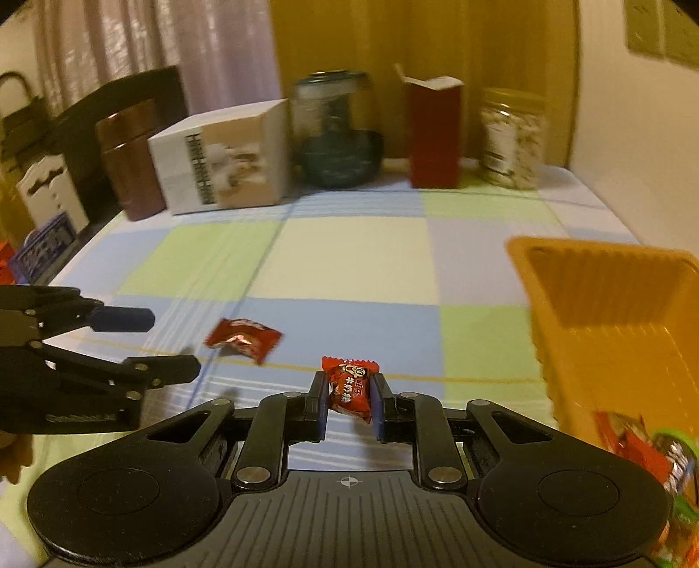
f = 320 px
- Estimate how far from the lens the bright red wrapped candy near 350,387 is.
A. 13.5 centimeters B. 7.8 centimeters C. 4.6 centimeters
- A.
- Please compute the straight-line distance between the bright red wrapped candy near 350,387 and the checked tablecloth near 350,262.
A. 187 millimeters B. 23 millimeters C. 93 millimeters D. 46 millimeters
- A.
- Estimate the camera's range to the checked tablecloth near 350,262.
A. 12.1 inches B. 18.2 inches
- A.
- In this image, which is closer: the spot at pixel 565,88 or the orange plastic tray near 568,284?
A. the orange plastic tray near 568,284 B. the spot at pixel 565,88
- A.
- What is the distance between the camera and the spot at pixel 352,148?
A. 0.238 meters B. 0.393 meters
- B.
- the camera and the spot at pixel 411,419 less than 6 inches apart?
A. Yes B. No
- A.
